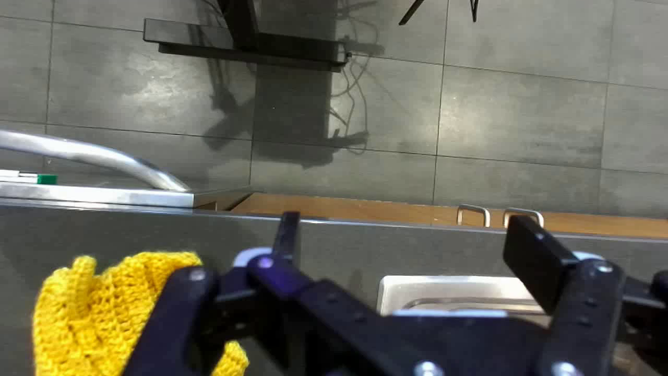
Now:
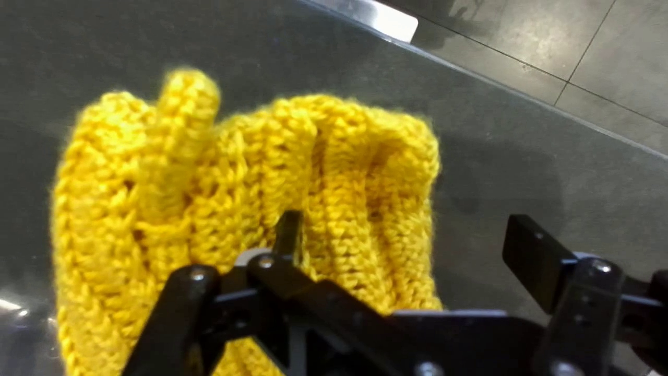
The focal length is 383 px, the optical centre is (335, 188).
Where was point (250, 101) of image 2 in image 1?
[110, 263]
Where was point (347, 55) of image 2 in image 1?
[148, 230]
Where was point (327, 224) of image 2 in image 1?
hidden
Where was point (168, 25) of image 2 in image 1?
[66, 243]
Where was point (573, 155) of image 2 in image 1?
[269, 238]
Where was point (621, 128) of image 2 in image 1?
[493, 176]
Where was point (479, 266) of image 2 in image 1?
hidden
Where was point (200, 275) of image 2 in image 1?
on the gripper
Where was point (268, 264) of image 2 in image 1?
on the gripper
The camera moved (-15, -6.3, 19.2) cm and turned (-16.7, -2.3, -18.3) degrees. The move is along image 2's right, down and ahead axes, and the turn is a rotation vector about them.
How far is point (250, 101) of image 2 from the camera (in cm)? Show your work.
Match in image 1: (110, 263)
Lens distortion: small
Corrected for the turn = (110, 263) rotated by (16.7, 2.3, 18.3) degrees = (133, 80)
Shift in x = 133 - 250 = -117 px
Pixels from centre = 133 - 335 = -202 px
Depth = (focal length × move right - pixels from centre × move ahead) / shift = (383 × (-15) - (-202) × 19.2) / (-117) = (-5745 - (-3878.4)) / (-117) = -1866.6 / (-117) = 16.0 cm
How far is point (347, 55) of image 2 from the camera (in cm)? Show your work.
Match in image 1: (148, 230)
Lens distortion: small
Corrected for the turn = (148, 230) rotated by (16.7, 2.3, 18.3) degrees = (175, 60)
Shift in x = 175 - 347 = -172 px
Pixels from centre = 175 - 335 = -160 px
Depth = (focal length × move right - pixels from centre × move ahead) / shift = (383 × (-15) - (-160) × 19.2) / (-172) = (-5745 - (-3072)) / (-172) = -2673 / (-172) = 15.5 cm
